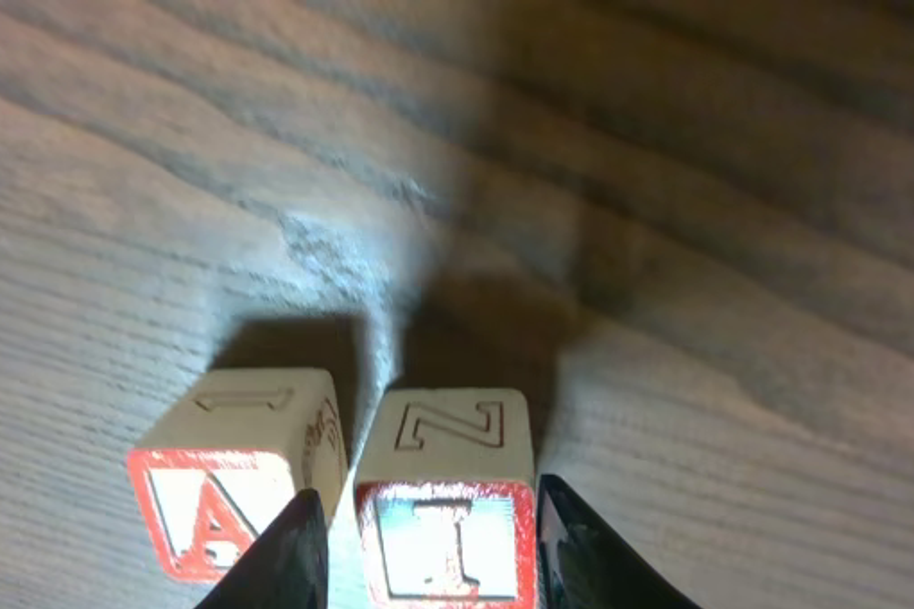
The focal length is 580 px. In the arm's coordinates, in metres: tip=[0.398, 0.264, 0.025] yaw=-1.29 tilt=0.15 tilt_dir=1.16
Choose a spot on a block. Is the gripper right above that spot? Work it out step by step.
Block: at (244, 446)
Where the gripper would land: (415, 528)
Offset right in the image ~ -0.029 m
Offset up in the image ~ 0.012 m
Image right, in the arm's axes = (cos(yaw), sin(yaw)) = (cos(-1.29), sin(-1.29)) = (0.277, -0.961)
Image up, in the arm's axes = (-sin(yaw), cos(yaw)) = (0.961, 0.277)
Move = offset right * image right + offset up * image up = -0.029 * (0.277, -0.961) + 0.012 * (0.961, 0.277) = (0.003, 0.031) m
New position = tip + move = (0.398, 0.264) + (0.003, 0.031) = (0.401, 0.295) m
Length of the move = sqrt(0.003**2 + 0.031**2) = 0.031 m
Lined up (within 0.02 m)? 0.031 >= 0.02, so no
